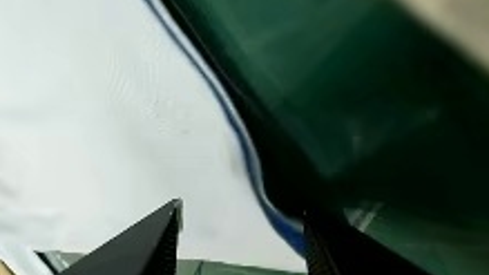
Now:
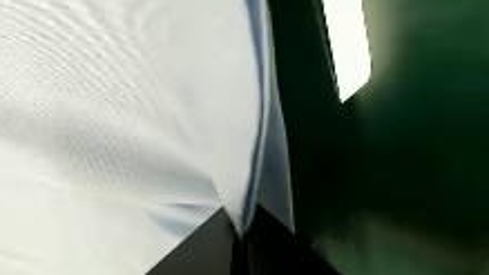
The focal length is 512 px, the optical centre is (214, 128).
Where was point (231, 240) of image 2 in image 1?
on the gripper
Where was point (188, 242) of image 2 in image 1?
on the gripper
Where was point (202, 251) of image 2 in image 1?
on the gripper
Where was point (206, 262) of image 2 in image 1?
on the gripper
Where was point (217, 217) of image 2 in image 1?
on the gripper
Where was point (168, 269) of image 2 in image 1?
on the gripper
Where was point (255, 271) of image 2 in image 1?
on the gripper
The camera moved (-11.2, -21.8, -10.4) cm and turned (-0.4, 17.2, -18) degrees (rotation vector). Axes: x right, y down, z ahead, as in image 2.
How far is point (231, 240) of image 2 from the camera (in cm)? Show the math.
In image 1: it moves with the camera, so can't triangulate
Depth by eye ~ 13.3 cm
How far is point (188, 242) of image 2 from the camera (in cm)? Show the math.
In image 1: it moves with the camera, so can't triangulate
Depth by eye ~ 13.0 cm
